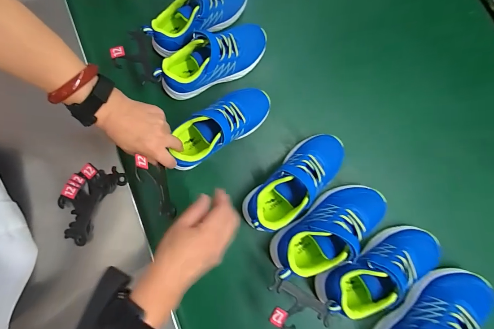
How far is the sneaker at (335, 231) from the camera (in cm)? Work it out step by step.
Edges: (280, 277), (379, 192)
True size across the view ≈ 20.6 cm
Size in the image = √((379 - 280)² + (277 - 192)²) = 130 px
Focal length ≈ 270 px
Distance from the camera = focal length × true size / size in the image = 270 × 20.6 / 130 = 42.8 cm
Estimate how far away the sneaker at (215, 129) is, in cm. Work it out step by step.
Edges: (171, 153), (268, 96)
True size across the view ≈ 19.1 cm
Size in the image = √((268 - 171)² + (153 - 96)²) = 113 px
Distance from the camera = focal length × true size / size in the image = 270 × 19.1 / 113 = 45.6 cm
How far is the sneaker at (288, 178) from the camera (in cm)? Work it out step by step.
Edges: (339, 139), (252, 227)
True size across the view ≈ 20.0 cm
Size in the image = √((339 - 252)² + (227 - 139)²) = 124 px
Distance from the camera = focal length × true size / size in the image = 270 × 20.0 / 124 = 43.5 cm
